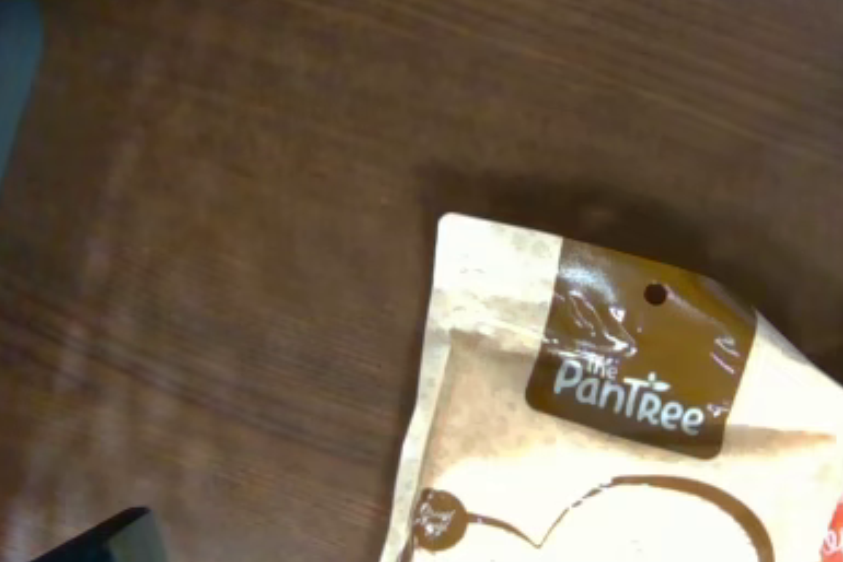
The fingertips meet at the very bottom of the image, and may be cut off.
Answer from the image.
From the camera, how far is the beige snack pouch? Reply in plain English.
25 cm.
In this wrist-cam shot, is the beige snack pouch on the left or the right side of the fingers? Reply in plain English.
Confirmed: right.
